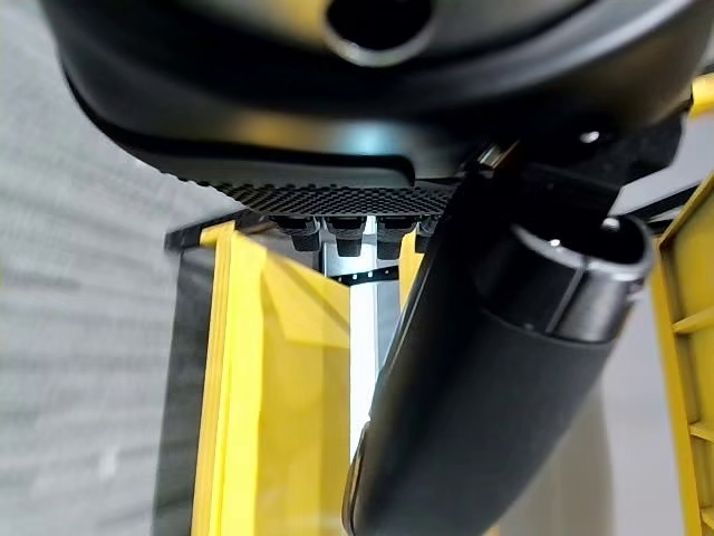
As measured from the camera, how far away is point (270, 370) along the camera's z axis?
28.07 inches

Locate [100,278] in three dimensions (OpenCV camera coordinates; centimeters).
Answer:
(-51.1, -0.7, 63.8)

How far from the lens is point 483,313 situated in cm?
7.2

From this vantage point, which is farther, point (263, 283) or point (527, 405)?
point (263, 283)

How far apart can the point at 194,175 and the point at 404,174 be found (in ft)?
0.142

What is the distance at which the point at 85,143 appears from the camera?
0.644 metres

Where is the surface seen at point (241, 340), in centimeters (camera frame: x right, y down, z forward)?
(-25.4, 11.3, 65.8)

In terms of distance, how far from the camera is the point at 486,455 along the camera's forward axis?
87 millimetres

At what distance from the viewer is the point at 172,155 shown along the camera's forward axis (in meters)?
0.063

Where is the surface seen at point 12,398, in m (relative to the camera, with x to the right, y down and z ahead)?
(-0.551, 0.178, 0.509)

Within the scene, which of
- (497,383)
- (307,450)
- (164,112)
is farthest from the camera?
(307,450)

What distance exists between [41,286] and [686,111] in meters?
0.790

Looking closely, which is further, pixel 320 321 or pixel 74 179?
pixel 320 321

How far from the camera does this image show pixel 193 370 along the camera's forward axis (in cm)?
77.2

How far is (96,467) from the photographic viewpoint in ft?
1.941

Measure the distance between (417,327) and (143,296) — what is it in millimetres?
782

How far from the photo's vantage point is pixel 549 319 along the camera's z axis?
68mm

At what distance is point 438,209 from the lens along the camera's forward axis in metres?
0.089

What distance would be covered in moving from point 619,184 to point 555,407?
50 millimetres

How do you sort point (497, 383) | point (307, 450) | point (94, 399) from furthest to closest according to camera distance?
point (307, 450) → point (94, 399) → point (497, 383)

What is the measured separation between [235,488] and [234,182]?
68.6cm

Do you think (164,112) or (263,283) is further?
(263,283)

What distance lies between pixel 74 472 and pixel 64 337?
228 millimetres
